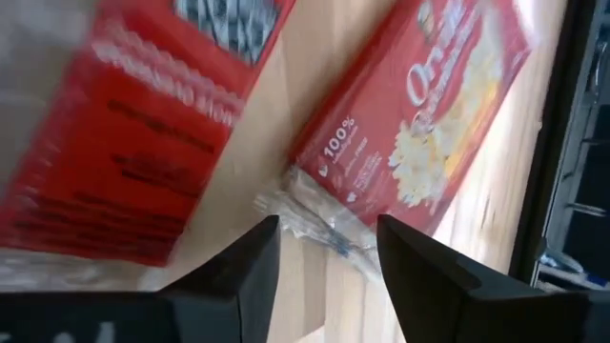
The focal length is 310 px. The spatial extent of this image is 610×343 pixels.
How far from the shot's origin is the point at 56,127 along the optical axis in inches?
2.58

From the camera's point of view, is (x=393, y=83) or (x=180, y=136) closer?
(x=180, y=136)

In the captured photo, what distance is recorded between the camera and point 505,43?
176mm

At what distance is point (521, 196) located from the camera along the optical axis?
302mm

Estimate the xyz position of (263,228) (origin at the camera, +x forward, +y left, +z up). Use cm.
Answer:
(9.2, 1.2, -1.6)

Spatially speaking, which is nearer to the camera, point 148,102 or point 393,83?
point 148,102

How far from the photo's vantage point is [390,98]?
0.407 ft

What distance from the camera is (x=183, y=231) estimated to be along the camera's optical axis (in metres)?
0.089

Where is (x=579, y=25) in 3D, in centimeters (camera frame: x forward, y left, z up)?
(24.6, -22.3, 11.9)

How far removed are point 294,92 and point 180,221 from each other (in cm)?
5.9

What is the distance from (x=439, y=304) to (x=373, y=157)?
68mm

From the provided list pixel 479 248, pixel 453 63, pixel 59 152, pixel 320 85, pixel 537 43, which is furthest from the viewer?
pixel 479 248

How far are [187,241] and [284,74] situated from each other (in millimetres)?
65

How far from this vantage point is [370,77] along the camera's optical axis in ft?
0.383

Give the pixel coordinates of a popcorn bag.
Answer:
[429, 113]

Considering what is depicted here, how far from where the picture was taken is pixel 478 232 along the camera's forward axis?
27.0cm

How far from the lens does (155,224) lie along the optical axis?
0.084 m

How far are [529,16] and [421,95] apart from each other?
6.34 inches
